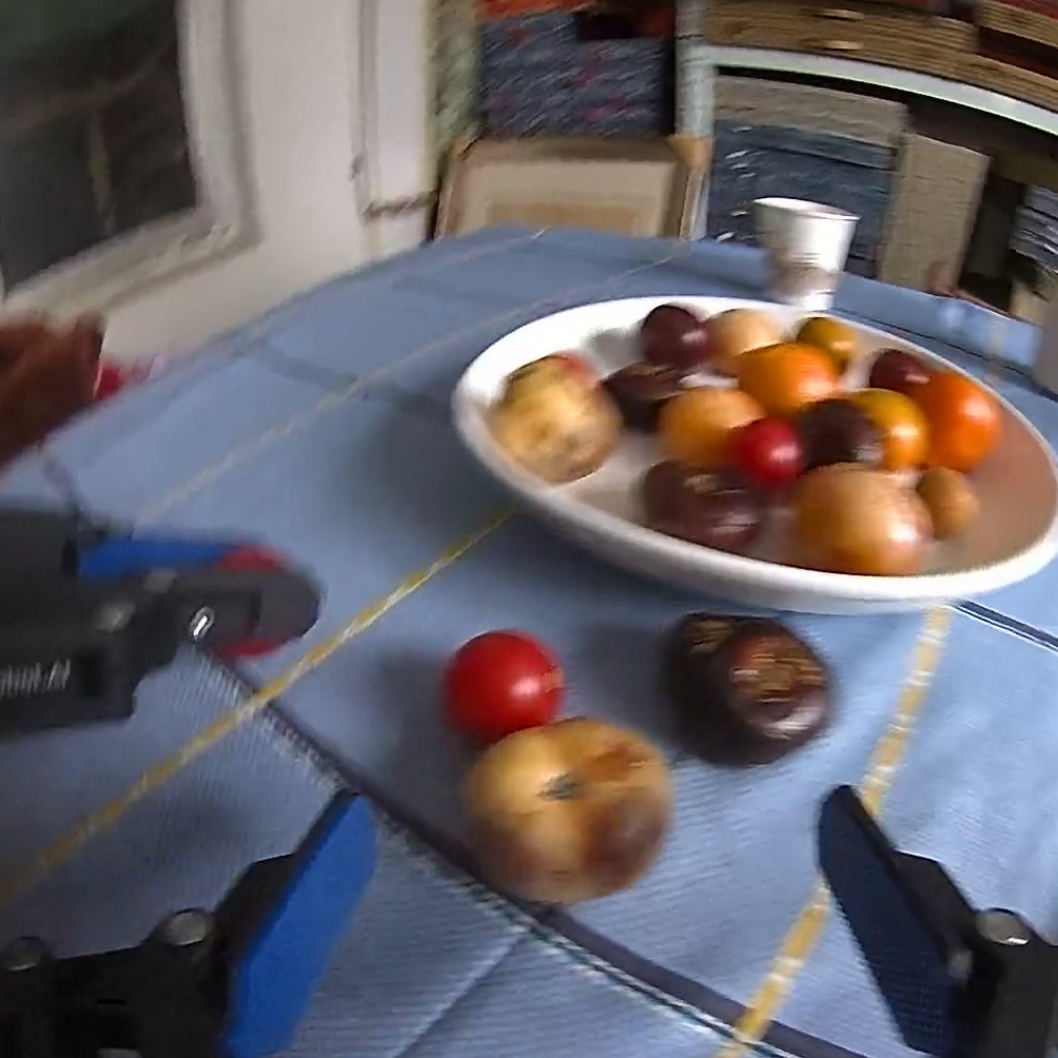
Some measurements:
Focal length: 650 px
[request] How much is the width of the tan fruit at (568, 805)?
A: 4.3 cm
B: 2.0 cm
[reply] A
